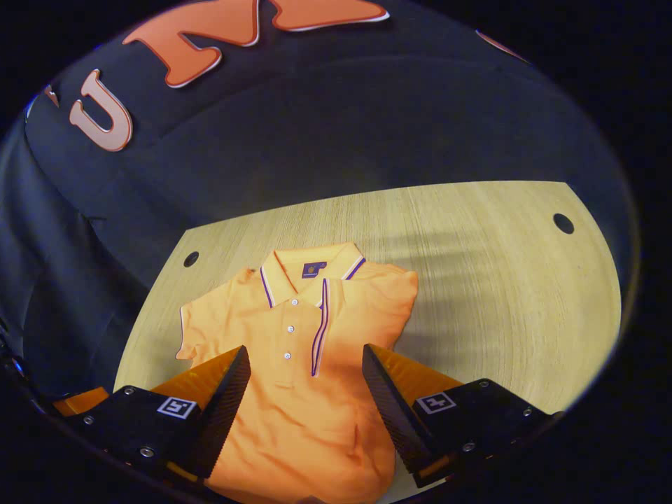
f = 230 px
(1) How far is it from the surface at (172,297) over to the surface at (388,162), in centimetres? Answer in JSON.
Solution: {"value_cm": 53.8}
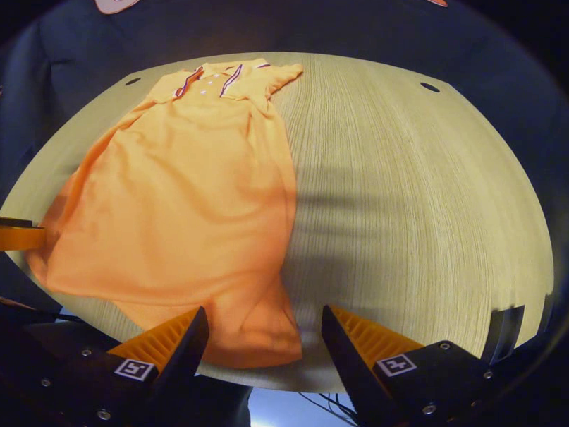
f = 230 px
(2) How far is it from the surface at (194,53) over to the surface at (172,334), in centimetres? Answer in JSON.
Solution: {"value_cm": 78.7}
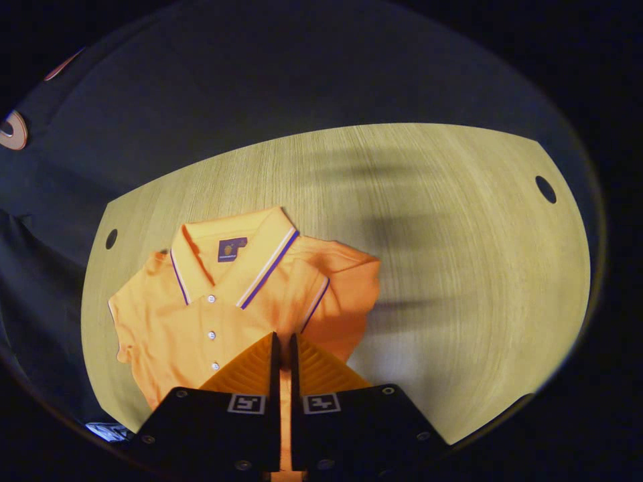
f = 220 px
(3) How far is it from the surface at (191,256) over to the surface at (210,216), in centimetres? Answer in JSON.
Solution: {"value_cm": 6.4}
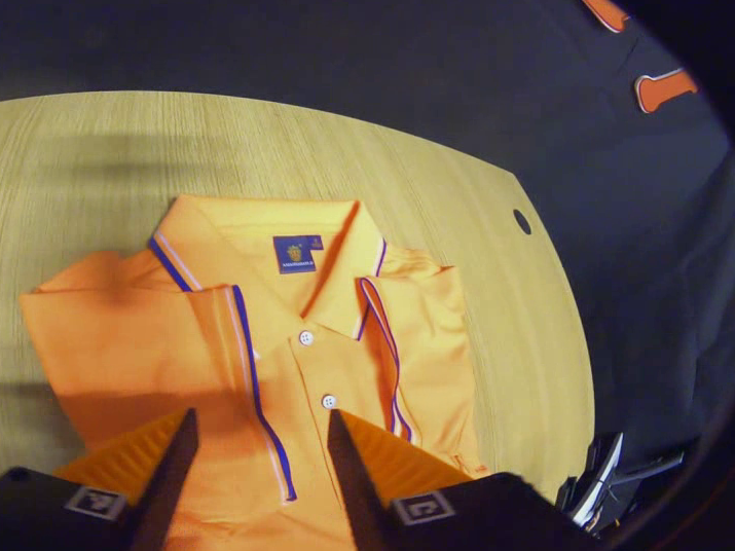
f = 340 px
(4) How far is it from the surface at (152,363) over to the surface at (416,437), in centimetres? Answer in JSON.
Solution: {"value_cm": 18.6}
